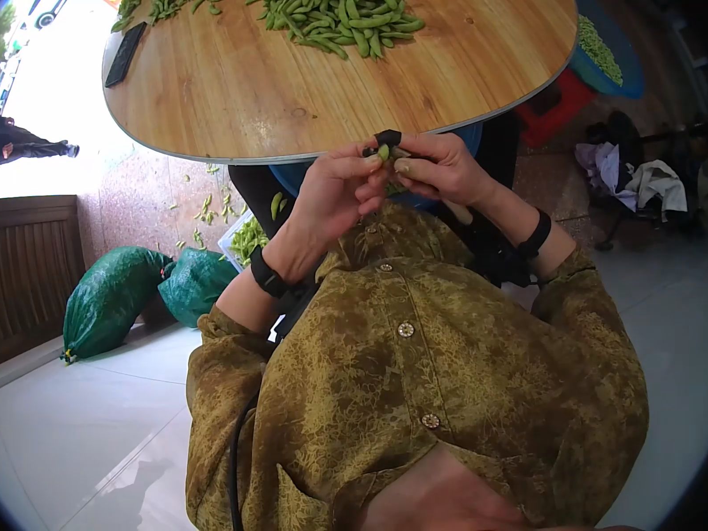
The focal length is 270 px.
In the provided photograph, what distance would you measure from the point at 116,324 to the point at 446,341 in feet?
4.39

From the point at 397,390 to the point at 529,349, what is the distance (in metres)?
0.10

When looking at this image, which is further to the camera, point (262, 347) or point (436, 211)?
point (436, 211)

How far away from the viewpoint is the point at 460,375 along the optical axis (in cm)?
16.9

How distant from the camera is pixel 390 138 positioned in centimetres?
23.8

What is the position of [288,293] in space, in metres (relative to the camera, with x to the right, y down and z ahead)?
(-0.071, 0.030, 0.287)

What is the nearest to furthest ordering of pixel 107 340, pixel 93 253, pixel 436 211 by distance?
pixel 436 211, pixel 107 340, pixel 93 253

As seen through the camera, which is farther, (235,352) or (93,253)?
(93,253)

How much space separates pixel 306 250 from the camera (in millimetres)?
286

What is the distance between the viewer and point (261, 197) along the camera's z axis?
1.684 ft

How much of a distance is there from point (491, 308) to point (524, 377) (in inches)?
2.61

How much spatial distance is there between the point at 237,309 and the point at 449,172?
0.912 feet

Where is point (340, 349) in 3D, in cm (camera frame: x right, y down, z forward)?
(-1.0, 6.2, 19.7)

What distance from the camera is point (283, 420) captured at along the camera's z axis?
0.548 feet

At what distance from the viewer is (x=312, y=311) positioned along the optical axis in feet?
0.76

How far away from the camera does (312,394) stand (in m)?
0.18

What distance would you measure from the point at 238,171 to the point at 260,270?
326 millimetres

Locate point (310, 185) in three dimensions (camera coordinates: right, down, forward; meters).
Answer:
(-0.042, -0.078, 0.258)

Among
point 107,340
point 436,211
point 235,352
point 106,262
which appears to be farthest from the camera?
point 106,262

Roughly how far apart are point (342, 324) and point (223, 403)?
0.14m

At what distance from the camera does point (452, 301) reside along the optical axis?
0.22m

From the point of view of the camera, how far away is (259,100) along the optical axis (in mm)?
300
